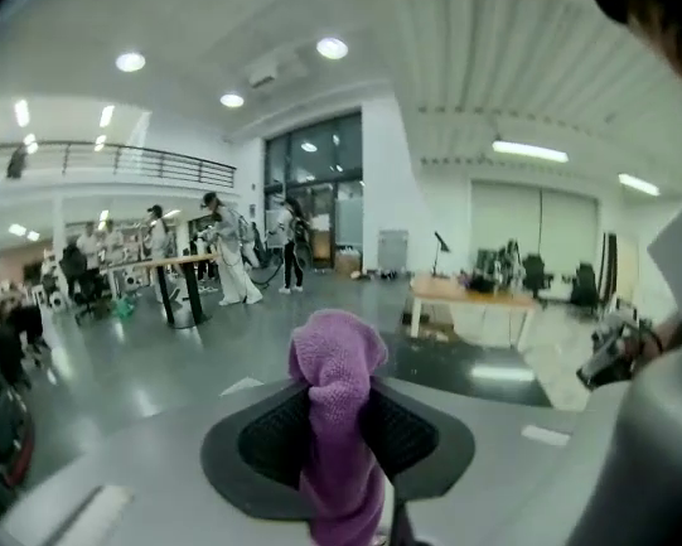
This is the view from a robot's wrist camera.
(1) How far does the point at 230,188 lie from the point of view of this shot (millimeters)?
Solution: approximately 5323 mm
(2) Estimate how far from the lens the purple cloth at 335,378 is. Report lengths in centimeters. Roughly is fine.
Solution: approximately 8 cm
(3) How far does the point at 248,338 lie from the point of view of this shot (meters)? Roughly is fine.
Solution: approximately 1.62 m
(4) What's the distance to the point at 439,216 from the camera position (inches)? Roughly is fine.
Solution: approximately 148 in
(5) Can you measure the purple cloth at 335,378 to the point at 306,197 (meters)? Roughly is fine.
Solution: approximately 5.54 m
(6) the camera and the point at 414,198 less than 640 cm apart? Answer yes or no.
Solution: yes
